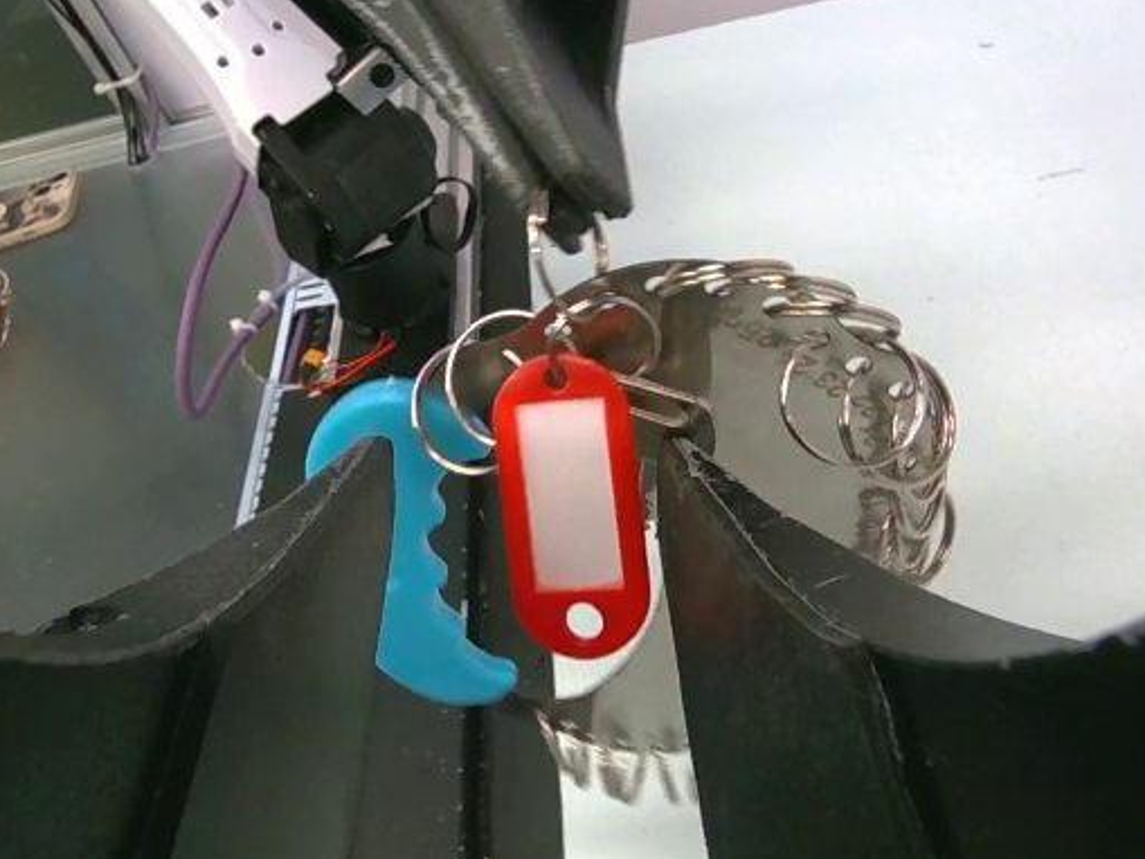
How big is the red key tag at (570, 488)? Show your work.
Physical size ≈ 4.8 cm
Edges: (556, 357), (590, 658)
Size in the image = √((590 − 556)² + (658 − 357)²) = 303 px
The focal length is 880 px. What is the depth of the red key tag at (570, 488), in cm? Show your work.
Depth = focal length × physical size ÷ size in the image = 880 × 4.8 ÷ 303 = 13.9 cm
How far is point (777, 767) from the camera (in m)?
0.07
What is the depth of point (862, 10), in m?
0.65
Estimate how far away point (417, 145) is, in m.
0.45
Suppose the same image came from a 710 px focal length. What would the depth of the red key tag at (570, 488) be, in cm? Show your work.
Depth = focal length × physical size ÷ size in the image = 710 × 4.8 ÷ 303 = 11.2 cm
